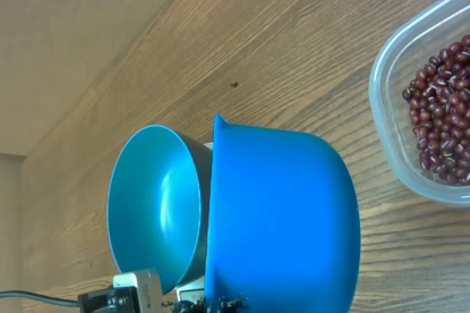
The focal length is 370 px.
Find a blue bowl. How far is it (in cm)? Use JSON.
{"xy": [282, 261], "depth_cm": 9.1}
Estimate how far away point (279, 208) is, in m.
0.09
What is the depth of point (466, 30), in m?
0.22
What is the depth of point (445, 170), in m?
0.22
